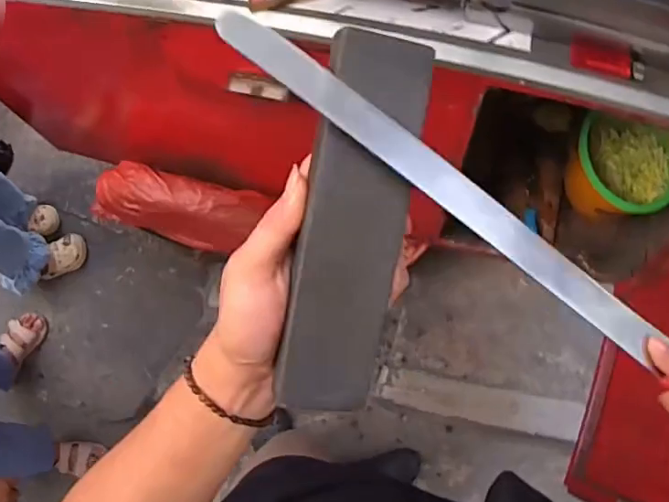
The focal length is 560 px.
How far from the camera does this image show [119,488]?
1.078 feet

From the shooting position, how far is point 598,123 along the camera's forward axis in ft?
3.313

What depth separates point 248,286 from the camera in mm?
293

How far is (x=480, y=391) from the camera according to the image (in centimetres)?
131.4

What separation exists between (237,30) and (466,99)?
40.7cm

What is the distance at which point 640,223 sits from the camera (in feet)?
3.664

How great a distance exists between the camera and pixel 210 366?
1.045 ft

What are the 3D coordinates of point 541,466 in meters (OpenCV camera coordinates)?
(0.592, 0.642, 1.477)

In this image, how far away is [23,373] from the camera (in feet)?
4.968

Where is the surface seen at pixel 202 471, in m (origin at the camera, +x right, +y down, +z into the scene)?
(-0.083, 0.142, 0.333)

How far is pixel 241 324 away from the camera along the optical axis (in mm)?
295

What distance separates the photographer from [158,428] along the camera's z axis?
336mm

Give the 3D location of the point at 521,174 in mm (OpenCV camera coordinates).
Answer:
(410, -160, 1179)
